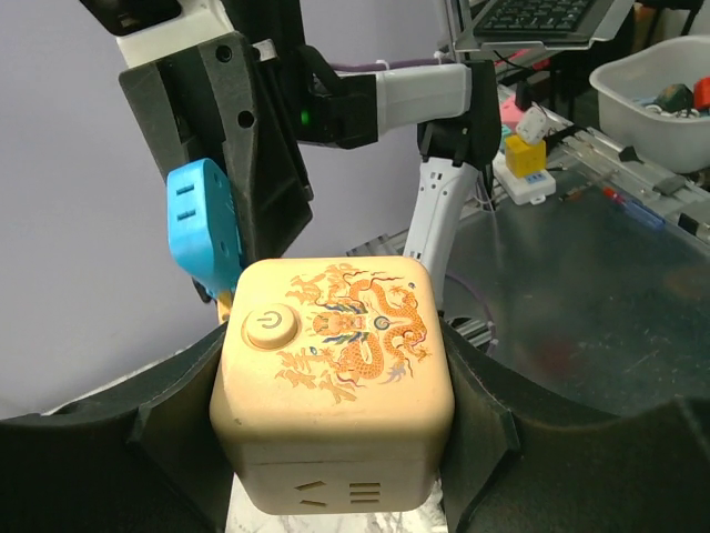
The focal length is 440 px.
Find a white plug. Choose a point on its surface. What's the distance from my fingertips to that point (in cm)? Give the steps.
Where the fingertips would meet: at (338, 327), depth ≈ 14.9 cm
White plug: at (530, 128), depth ≈ 80.8 cm
Ahead = object depth - fingertip depth = 80.8 - 14.9 = 65.9 cm
Right of the fingertips ≈ 32.8 cm
Down from the fingertips ≈ -28.7 cm
Straight-line distance = sqrt(ahead^2 + right^2 + down^2) = sqrt(65.9^2 + 32.8^2 + (-28.7)^2) = 79.0 cm
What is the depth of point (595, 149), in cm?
90.0
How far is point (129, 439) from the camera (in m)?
0.066
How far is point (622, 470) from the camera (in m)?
0.044
